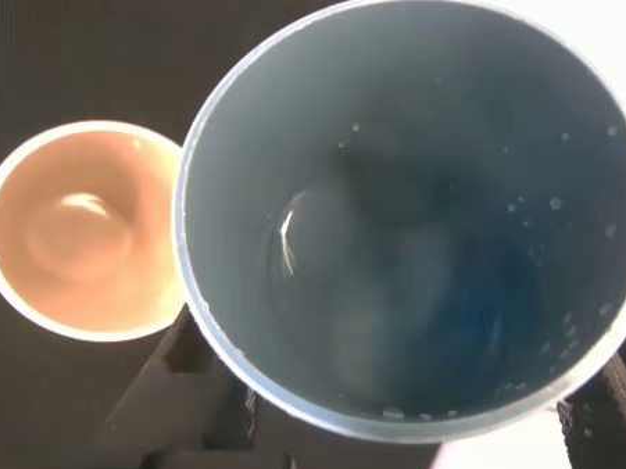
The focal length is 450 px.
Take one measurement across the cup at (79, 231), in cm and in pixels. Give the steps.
Physical span ≈ 7.4 cm
Opposite edges: (77, 122), (81, 339)
Span in pixels = sqrt((81 - 77)^2 + (339 - 122)^2) = 217 px
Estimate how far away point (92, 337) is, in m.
0.16
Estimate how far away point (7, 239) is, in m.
0.17
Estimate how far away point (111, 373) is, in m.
0.25
